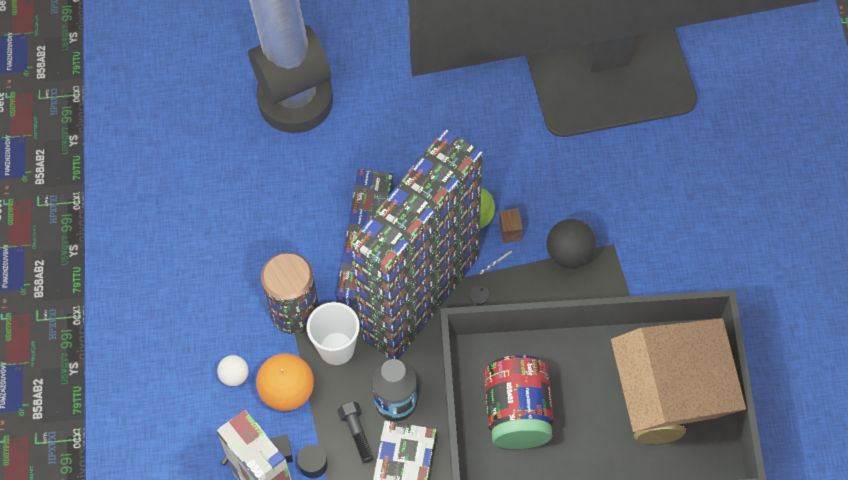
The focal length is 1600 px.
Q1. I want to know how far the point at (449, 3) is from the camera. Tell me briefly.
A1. 203 centimetres.

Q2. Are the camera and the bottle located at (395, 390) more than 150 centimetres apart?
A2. Yep

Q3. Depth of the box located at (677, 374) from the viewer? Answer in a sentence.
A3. The depth is 194 centimetres.

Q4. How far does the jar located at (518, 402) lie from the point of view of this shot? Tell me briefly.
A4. Somewhere near 199 centimetres.

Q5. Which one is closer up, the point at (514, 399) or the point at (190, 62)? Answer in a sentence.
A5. The point at (514, 399) is closer.

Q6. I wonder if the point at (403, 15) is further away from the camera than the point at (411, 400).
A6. Yep

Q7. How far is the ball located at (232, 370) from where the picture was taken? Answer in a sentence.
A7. The ball located at (232, 370) sits about 206 centimetres away.

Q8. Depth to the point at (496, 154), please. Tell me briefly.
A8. Maybe 224 centimetres.

